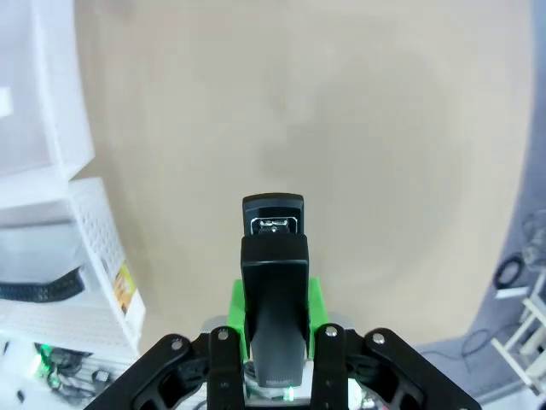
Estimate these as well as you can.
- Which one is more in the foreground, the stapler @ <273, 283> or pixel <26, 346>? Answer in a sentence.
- The closer one is the stapler @ <273, 283>.
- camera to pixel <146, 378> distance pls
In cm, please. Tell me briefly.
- Somewhere near 8 cm.
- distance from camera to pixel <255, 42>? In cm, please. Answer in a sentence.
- It's 24 cm away.
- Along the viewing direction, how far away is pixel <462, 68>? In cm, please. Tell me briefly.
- Maybe 25 cm.
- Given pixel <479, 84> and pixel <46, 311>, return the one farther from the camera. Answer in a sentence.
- That's pixel <46, 311>.
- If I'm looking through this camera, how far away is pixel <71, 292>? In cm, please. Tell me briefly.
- About 26 cm from the camera.
